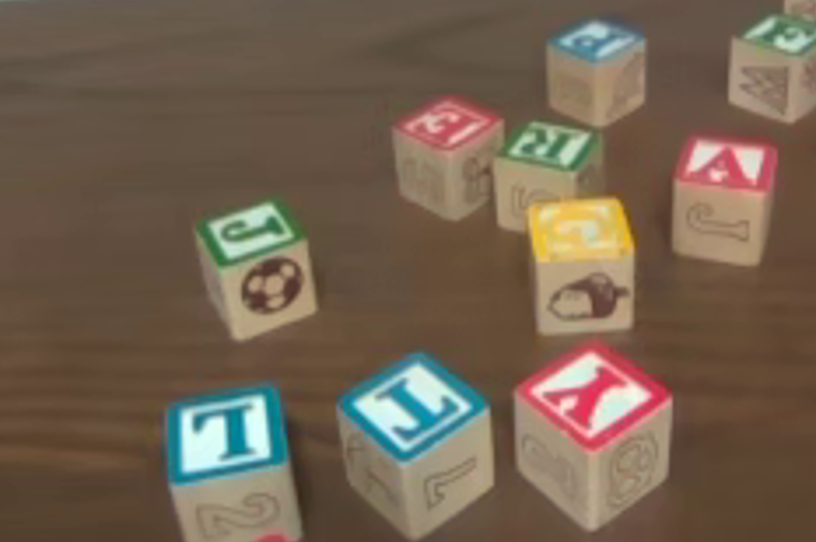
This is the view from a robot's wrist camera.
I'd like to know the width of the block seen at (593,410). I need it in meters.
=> 0.041 meters
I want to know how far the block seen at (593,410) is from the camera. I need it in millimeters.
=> 287 millimeters
